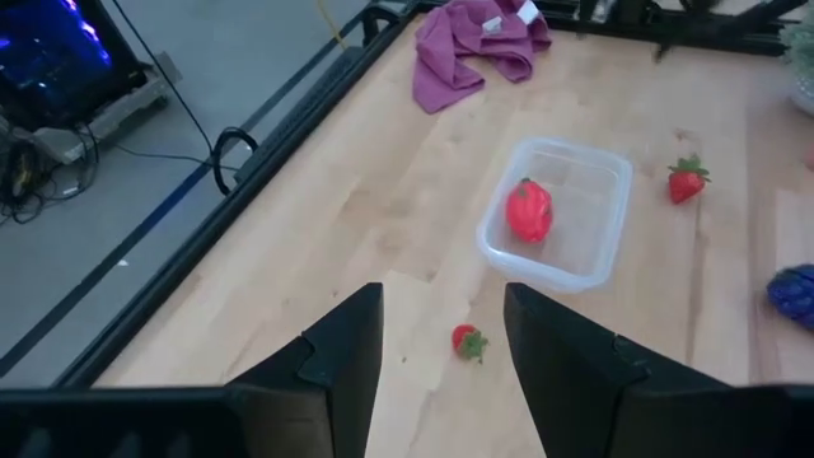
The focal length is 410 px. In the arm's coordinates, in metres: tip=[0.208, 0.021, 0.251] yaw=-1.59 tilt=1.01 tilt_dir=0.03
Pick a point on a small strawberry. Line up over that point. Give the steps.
Small strawberry: at (688, 177)
Spot straight below the gripper: below the image
Error right in the image ≈ 0.268 m
Error up in the image ≈ 0.261 m
Image right, in the arm's axes = (cos(yaw), sin(yaw)) = (cos(-1.59), sin(-1.59)) = (-0.019, -1.000)
Image up, in the arm's axes = (-sin(yaw), cos(yaw)) = (1.000, -0.019)
Move = error right · image right + error up · image up = 0.268 · (-0.019, -1.000) + 0.261 · (1.000, -0.019) = (0.256, -0.273) m
Target = tip + move = (0.208, 0.021) + (0.256, -0.273) = (0.464, -0.252) m
Length of the move = √(0.256² + (-0.273)²) = 0.374 m
Lined up before moving (within 0.02 m)? 0.374 ≥ 0.02, so no
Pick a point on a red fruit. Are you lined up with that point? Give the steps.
Red fruit: at (529, 216)
Spot straight below the gripper: below the image
Error right in the image ≈ 0.090 m
Error up in the image ≈ 0.207 m
Image right, in the arm's axes = (cos(yaw), sin(yaw)) = (cos(-1.59), sin(-1.59)) = (-0.019, -1.000)
Image up, in the arm's axes = (-sin(yaw), cos(yaw)) = (1.000, -0.019)
Move = error right · image right + error up · image up = 0.090 · (-0.019, -1.000) + 0.207 · (1.000, -0.019) = (0.205, -0.094) m
Target = tip + move = (0.208, 0.021) + (0.205, -0.094) = (0.413, -0.073) m
Length of the move = √(0.205² + (-0.094)²) = 0.226 m
Lined up (within 0.02 m)? 0.226 ≥ 0.02, so no
